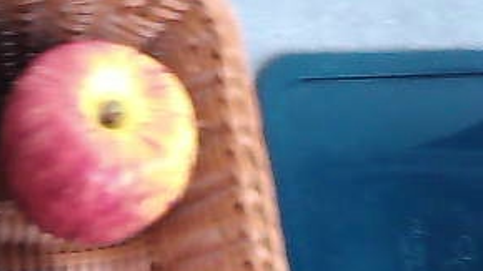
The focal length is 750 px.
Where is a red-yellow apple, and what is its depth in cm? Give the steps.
Position in the image: (99, 127)
Edges: (73, 240), (122, 45)
Size in pixels = sqrt((122 - 73)^2 + (240 - 45)^2) = 201 px
Real size ≈ 7.2 cm
Depth = focal length * real size / size in pixels = 750 * 7.2 / 201 = 26.9 cm
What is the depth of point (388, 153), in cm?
38.4
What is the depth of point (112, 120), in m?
0.26
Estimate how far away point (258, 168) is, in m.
0.29
